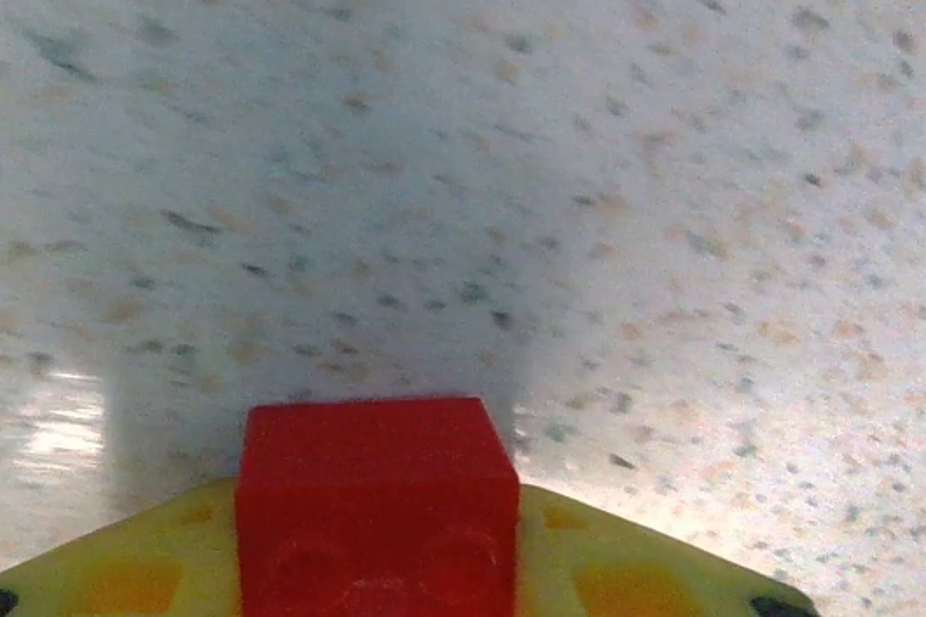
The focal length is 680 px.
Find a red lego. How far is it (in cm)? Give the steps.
Position in the image: (378, 509)
Endpoints: (238, 546), (514, 546)
Apparent size = 514 - 238 = 276 px
Actual size ~ 2.9 cm
Depth = focal length * actual size / apparent size = 680 * 2.9 / 276 = 7.1 cm
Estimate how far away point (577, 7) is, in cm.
8.1
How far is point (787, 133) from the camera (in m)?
0.090
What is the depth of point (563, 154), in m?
0.087
